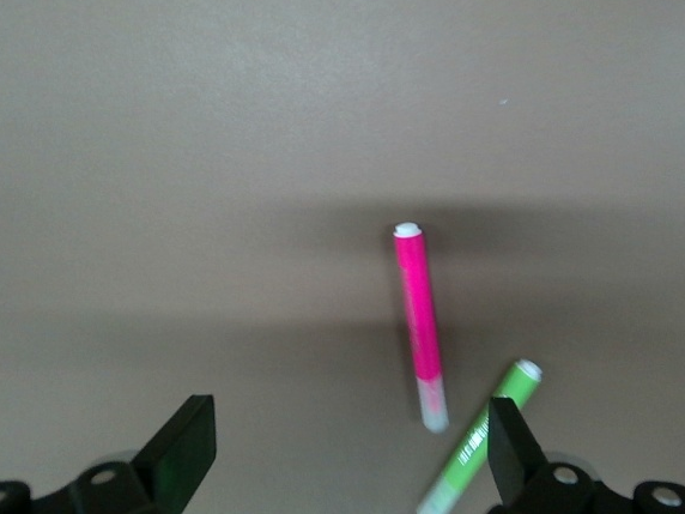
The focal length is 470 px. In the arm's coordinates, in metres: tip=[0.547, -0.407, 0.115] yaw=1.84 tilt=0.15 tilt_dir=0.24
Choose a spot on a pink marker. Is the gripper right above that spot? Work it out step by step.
Pink marker: pixel (419, 326)
Where the gripper would land: (366, 286)
Offset right in the image ≈ 0.032 m
Offset up in the image ≈ -0.021 m
Image right, in the arm's axes = (cos(yaw), sin(yaw)) = (cos(1.84), sin(1.84)) = (-0.266, 0.964)
Image up, in the arm's axes = (-sin(yaw), cos(yaw)) = (-0.964, -0.266)
Move = offset right · image right + offset up · image up = 0.032 · (-0.266, 0.964) + (-0.021) · (-0.964, -0.266) = (0.012, 0.036) m
New position = tip + move = (0.547, -0.407) + (0.012, 0.036) = (0.559, -0.371) m
Length of the move = √(0.012² + 0.036²) = 0.038 m
Lined up (within 0.02 m)? 0.038 ≥ 0.02, so no
